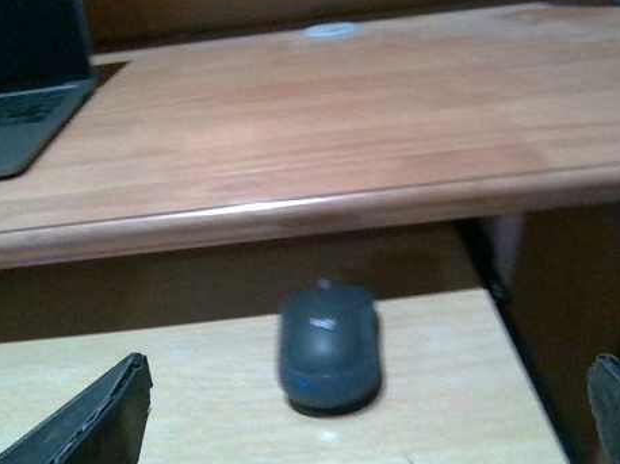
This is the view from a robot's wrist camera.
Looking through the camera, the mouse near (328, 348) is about 27.3cm away.
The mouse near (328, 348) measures 5.4cm across.
